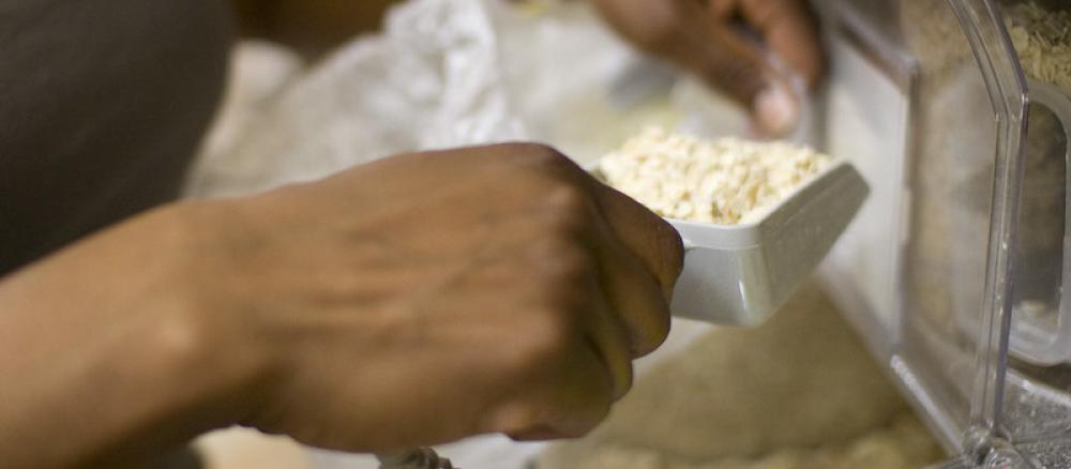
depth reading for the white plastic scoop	50.5 cm.
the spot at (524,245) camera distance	44.0 cm.
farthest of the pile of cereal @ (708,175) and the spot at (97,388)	The pile of cereal @ (708,175).
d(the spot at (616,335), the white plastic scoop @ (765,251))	8.1 cm.
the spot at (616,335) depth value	44.5 cm.
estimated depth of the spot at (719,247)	50.0 cm.
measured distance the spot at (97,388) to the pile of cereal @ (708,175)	21.6 cm.
